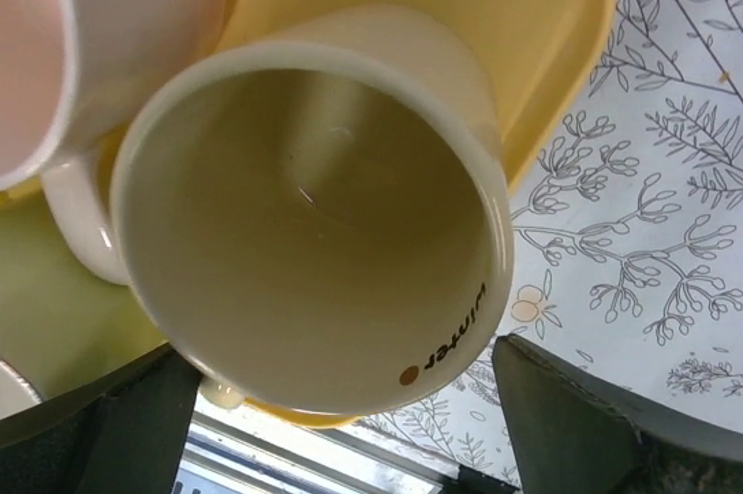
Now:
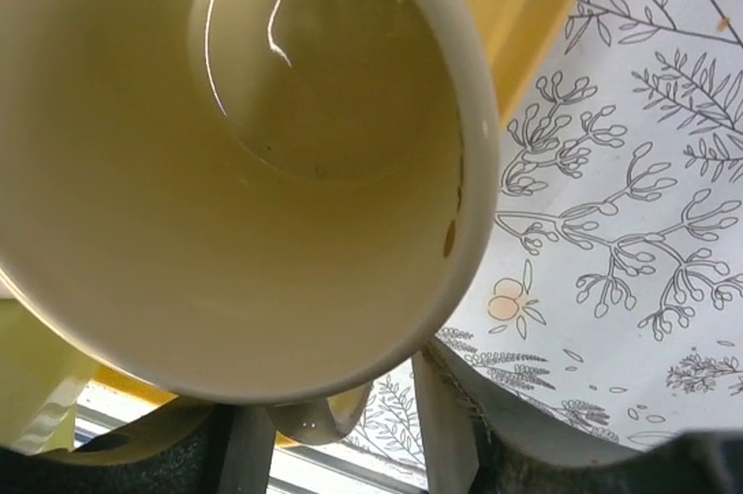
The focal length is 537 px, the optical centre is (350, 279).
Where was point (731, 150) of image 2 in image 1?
[728, 182]
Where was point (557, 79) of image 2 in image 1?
[581, 117]
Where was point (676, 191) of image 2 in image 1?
[680, 215]
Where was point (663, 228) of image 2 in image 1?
[667, 247]
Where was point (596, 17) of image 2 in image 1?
[616, 67]
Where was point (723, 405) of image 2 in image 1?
[717, 406]
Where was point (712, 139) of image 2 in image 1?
[712, 173]
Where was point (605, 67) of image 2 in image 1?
[622, 109]
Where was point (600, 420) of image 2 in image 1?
hidden
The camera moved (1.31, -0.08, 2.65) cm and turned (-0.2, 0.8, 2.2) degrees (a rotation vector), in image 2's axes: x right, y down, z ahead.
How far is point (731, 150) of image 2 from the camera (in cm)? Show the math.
Match in image 1: (728, 182)
Lens distortion: small
With the camera's turn undone = (728, 182) rotated by (0.2, -0.8, -2.2) degrees = (713, 167)
Parallax in x = 713 - 731 = -18 px
Pixels from centre = 713 - 350 = 363 px
Depth = (focal length × move right - pixels from centre × move ahead) / parallax = (537 × 1.31 - 363 × 2.65) / (-18) = (703.47 - 961.95) / (-18) = -258.48 / (-18) = 14.4 cm
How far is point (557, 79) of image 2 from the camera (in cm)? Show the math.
Match in image 1: (581, 117)
Lens distortion: small
With the camera's turn undone = (581, 117) rotated by (0.2, -0.8, -2.2) degrees = (566, 107)
Parallax in y = 107 - 79 = 28 px
Pixels from centre = 107 - 279 = -172 px
Depth = (focal length × move down - pixels from centre × move ahead) / parallax = (537 × (-0.08) - (-172) × 2.65) / 28 = (-42.96 - (-455.8)) / 28 = 412.84 / 28 = 14.7 cm
